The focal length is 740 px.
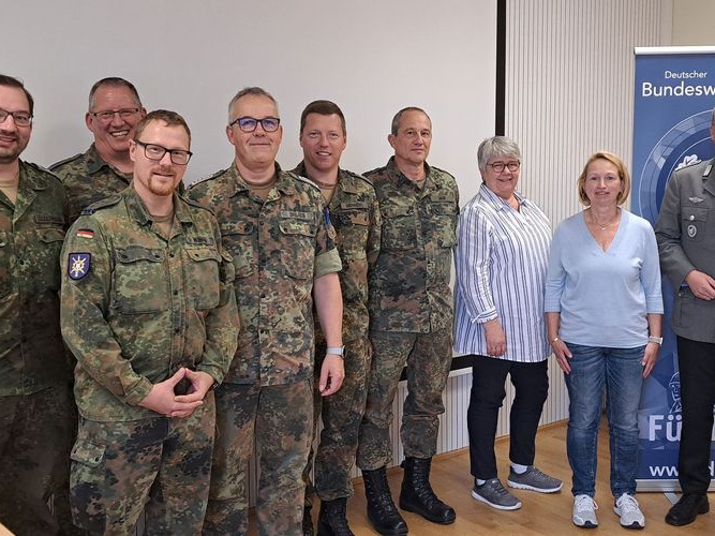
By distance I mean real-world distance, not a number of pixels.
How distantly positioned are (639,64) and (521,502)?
2.23m

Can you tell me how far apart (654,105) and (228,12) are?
2.09 m

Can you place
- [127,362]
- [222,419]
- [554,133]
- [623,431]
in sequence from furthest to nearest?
[554,133], [623,431], [222,419], [127,362]

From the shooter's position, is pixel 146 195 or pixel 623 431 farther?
pixel 623 431

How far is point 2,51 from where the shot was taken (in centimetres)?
274

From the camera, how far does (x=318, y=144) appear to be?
2968 mm

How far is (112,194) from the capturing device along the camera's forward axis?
2661 mm

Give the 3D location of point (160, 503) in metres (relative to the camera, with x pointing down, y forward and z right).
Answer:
(0.74, 2.34, -0.62)

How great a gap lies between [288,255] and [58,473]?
3.51 feet

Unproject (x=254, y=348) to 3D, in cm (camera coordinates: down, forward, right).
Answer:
(28, 256, -36)

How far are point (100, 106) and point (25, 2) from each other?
54cm

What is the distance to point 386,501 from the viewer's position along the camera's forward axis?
335 centimetres

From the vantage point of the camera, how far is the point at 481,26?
4.28 m

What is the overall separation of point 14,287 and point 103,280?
1.24 feet

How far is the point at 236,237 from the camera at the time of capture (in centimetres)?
257

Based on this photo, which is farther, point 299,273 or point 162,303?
point 299,273

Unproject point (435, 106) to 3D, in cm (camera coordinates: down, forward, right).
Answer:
(-89, 412, 43)

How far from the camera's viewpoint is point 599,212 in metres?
3.30

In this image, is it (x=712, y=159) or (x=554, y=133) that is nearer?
(x=712, y=159)

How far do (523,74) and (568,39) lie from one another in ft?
1.65

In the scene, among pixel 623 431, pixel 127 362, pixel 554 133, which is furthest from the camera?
pixel 554 133

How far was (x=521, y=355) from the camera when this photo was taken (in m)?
3.44

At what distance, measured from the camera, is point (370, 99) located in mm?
3824
